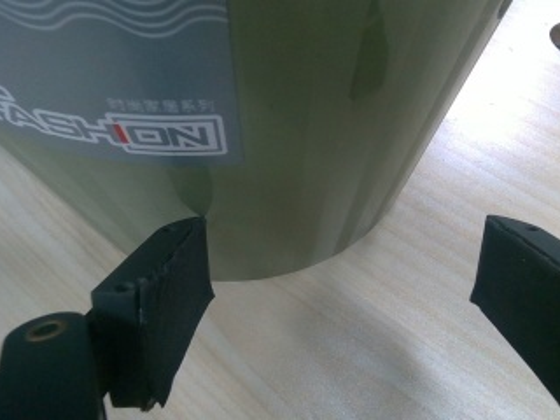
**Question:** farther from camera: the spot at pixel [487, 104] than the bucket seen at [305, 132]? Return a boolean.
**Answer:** true

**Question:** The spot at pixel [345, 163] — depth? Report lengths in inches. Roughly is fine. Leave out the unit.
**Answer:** 4

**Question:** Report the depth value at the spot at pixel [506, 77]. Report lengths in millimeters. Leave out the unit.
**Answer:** 213

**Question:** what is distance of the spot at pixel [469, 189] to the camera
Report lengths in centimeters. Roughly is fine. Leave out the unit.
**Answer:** 17

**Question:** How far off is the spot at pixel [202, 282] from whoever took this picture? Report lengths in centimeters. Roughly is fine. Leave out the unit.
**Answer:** 9

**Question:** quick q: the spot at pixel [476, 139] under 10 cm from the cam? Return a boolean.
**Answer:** false

